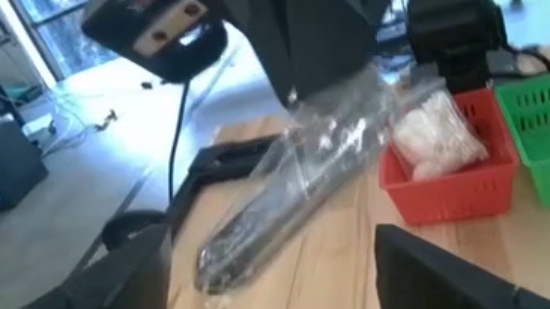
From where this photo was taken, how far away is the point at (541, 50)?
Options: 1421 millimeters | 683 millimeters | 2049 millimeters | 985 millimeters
683 millimeters
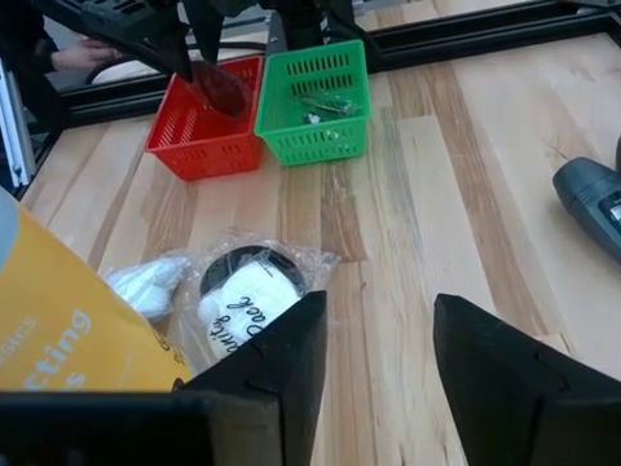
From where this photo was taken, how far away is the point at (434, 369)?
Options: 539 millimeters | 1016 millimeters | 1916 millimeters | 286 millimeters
286 millimeters
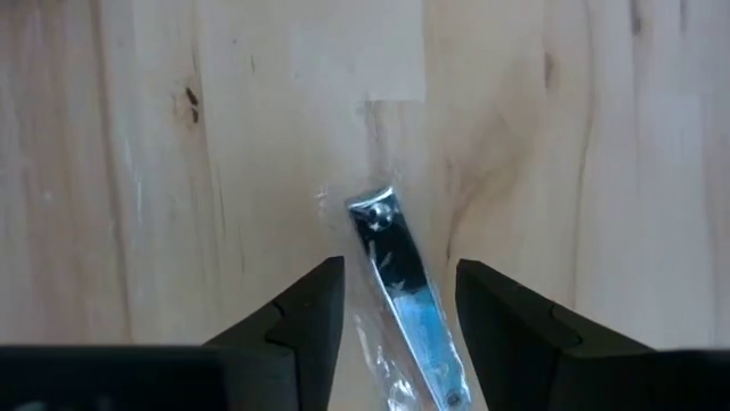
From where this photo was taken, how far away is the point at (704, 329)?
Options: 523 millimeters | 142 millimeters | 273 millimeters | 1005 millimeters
142 millimeters
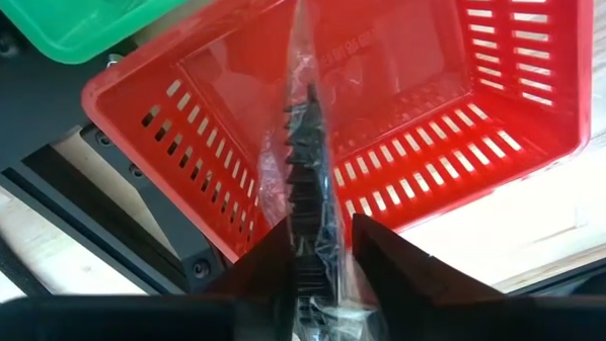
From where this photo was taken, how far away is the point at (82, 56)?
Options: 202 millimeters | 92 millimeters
92 millimeters
